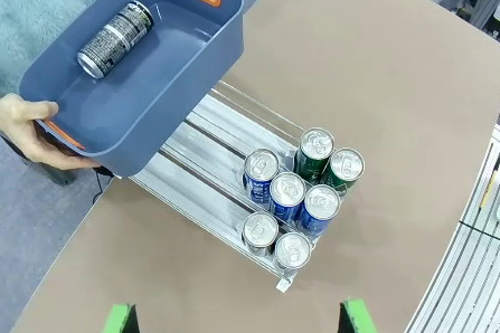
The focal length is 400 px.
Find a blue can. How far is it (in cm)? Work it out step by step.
Position in the image: (286, 187)
Endpoints: (270, 189), (301, 202)
Size in the image = sqrt((301 - 270)^2 + (202 - 189)^2) = 34 px
Real size: about 4.7 cm
Depth = focal length * real size / size in the image = 400 * 4.7 / 34 = 55.3 cm
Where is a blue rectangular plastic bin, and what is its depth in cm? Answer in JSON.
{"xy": [115, 120], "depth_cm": 53.9}
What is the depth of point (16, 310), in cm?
150.6
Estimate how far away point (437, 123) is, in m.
0.747
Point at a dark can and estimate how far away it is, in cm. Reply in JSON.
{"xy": [132, 22], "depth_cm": 52.9}
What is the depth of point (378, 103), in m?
0.761
